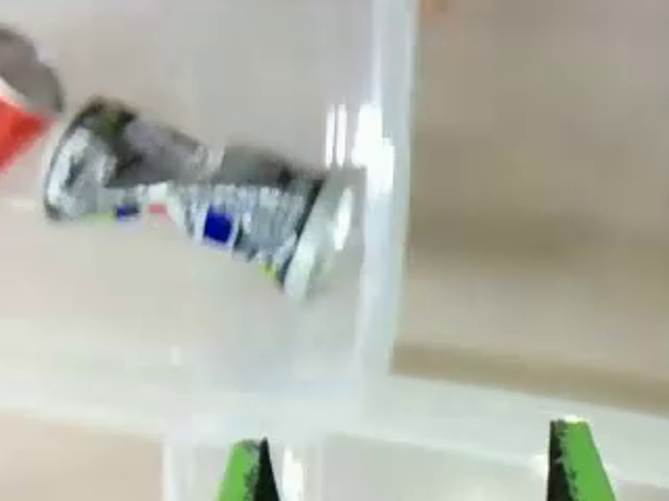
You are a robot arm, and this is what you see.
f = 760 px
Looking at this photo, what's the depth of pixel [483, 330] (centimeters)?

39.1 centimetres.

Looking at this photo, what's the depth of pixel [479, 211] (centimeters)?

37.7 centimetres.

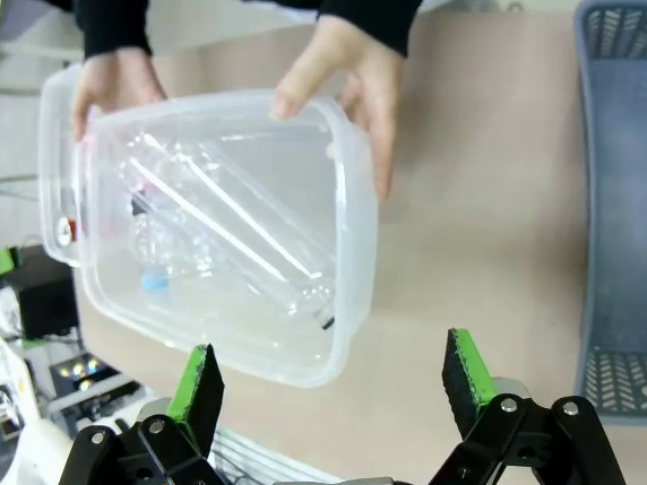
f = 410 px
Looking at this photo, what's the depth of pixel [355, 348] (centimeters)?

47.2 centimetres.

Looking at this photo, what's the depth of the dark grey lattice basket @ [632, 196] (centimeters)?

30.4 centimetres.

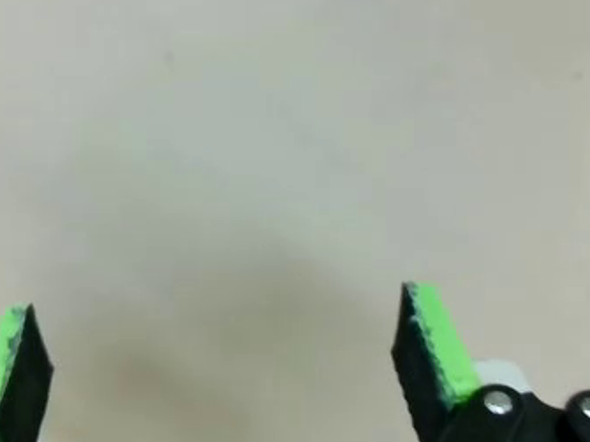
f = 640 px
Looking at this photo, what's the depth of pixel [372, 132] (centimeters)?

26.7 centimetres.

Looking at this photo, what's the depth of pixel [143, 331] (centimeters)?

24.7 centimetres.

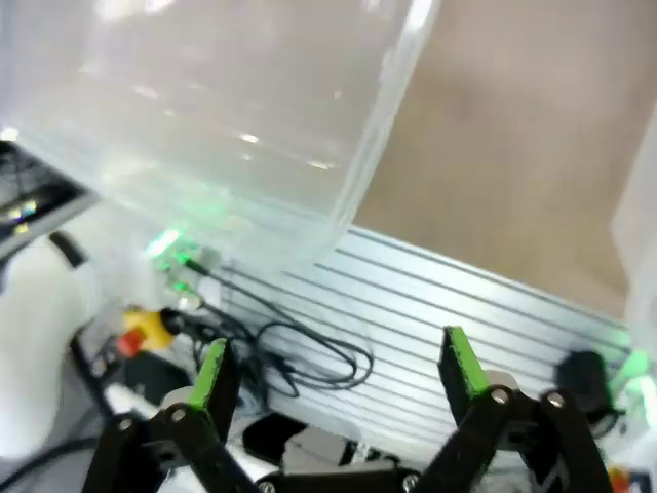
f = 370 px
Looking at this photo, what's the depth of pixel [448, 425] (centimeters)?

53.7 centimetres.

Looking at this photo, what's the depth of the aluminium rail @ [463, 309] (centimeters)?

43.1 centimetres.

